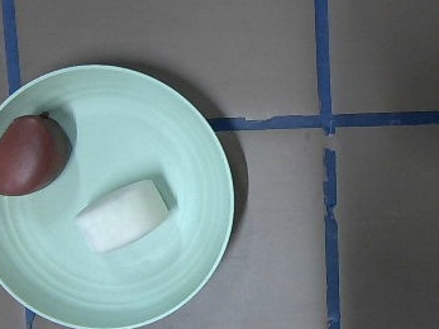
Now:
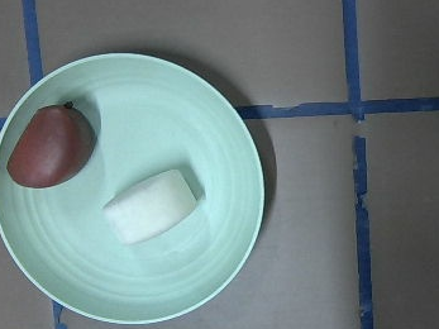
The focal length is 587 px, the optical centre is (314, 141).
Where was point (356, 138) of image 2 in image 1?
[326, 151]
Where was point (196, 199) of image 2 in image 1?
[168, 209]
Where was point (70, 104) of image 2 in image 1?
[46, 114]
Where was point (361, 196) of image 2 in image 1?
[330, 208]
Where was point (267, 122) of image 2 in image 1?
[239, 134]
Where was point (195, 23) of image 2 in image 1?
[170, 36]
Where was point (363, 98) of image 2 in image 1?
[334, 111]
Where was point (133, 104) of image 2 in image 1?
[108, 114]
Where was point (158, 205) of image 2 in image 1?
[130, 215]
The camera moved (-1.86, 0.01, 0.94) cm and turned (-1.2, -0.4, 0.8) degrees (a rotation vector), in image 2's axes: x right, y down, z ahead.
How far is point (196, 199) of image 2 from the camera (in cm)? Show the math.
In image 1: (168, 209)
Lens distortion: small
Without the rotation = (168, 209) rotated by (1.2, 0.4, -0.8) degrees = (174, 198)
Disparity in x = 174 - 196 = -22 px
Pixels from centre = 174 - 314 = -140 px
Depth = (focal length · move right - pixels from centre · move ahead) / disparity = (587 · (-1.86) - (-140) · 0.94) / (-22) = (-1091.82 - (-131.6)) / (-22) = -960.22 / (-22) = 43.6 cm
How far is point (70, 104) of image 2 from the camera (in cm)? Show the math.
In image 1: (46, 114)
Lens distortion: small
Without the rotation = (46, 114) rotated by (1.2, 0.4, -0.8) degrees = (50, 105)
Disparity in x = 50 - 70 = -20 px
Pixels from centre = 50 - 314 = -264 px
Depth = (focal length · move right - pixels from centre · move ahead) / disparity = (587 · (-1.86) - (-264) · 0.94) / (-20) = (-1091.82 - (-248.16)) / (-20) = -843.66 / (-20) = 42.2 cm
